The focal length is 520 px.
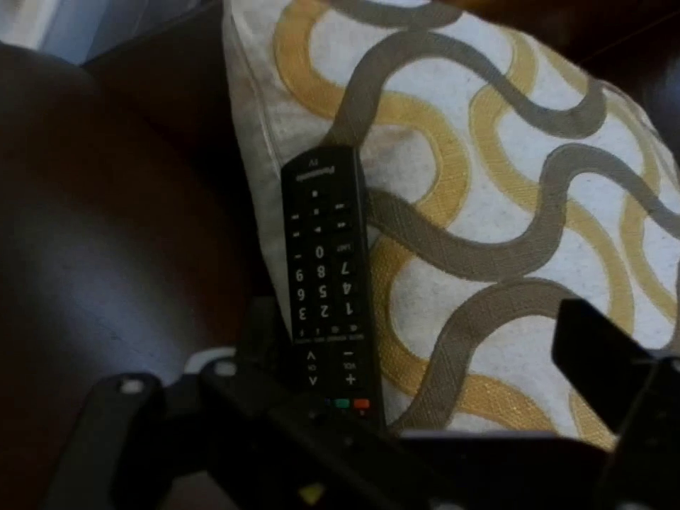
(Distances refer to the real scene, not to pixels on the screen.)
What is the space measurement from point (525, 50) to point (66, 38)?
1.562 feet

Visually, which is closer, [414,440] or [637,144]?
[414,440]

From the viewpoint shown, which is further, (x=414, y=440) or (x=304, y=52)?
(x=304, y=52)

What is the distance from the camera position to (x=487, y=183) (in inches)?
11.23

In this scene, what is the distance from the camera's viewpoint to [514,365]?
256mm

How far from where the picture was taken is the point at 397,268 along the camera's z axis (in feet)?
0.873

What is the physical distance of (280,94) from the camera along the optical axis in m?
0.293

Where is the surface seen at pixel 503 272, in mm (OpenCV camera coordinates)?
(83, 9, 271)

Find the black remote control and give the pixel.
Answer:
(326, 270)

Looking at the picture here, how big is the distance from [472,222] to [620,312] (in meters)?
0.098

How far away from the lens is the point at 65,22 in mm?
538

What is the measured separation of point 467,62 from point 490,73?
0.053ft

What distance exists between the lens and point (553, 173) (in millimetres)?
307

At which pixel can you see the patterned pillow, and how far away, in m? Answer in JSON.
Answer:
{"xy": [492, 178], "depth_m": 0.288}

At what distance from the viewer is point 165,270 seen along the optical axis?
256 mm

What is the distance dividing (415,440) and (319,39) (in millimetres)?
259

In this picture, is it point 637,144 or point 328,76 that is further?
point 637,144

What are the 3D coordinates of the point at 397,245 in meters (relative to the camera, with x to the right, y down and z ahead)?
(0.029, -0.005, 0.270)

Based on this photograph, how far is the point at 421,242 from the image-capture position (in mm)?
269
